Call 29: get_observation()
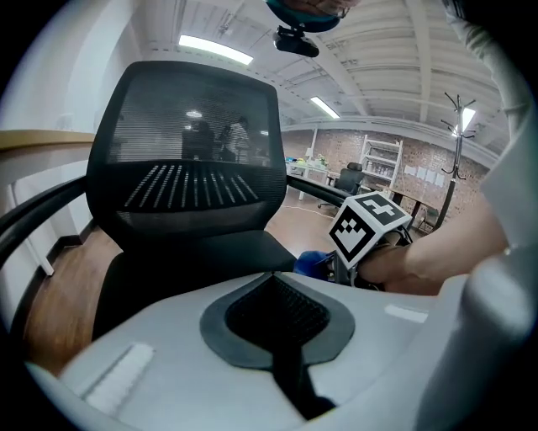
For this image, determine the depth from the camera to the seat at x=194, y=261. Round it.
Approximately 27 centimeters

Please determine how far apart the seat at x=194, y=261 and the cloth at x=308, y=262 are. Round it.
Approximately 27 centimeters

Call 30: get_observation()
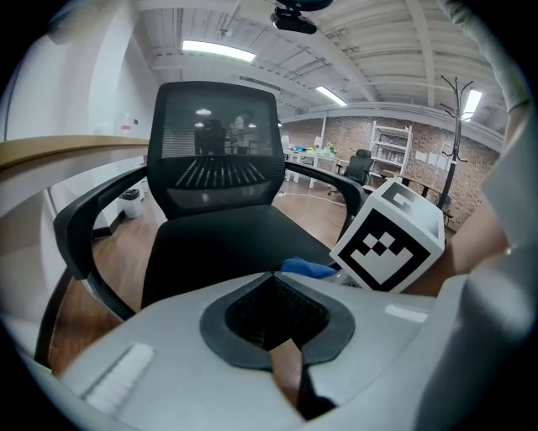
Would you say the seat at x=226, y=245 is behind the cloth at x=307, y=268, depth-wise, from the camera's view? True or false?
True

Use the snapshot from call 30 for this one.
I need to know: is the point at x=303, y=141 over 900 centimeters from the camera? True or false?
False

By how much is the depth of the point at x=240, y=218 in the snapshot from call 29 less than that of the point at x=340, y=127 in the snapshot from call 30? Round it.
342 centimeters

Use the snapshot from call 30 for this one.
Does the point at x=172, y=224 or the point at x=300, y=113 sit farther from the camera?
The point at x=300, y=113

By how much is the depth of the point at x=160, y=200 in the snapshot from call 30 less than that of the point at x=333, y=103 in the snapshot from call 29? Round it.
259 centimeters

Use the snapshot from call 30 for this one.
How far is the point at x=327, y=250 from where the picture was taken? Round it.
Approximately 36 centimeters

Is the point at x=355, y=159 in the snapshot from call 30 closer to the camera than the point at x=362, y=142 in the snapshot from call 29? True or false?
True

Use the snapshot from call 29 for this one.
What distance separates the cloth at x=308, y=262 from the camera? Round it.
Approximately 26 centimeters

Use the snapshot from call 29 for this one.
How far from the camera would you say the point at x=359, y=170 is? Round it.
Approximately 239 centimeters

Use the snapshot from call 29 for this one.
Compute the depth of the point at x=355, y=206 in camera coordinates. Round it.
Approximately 13 centimeters

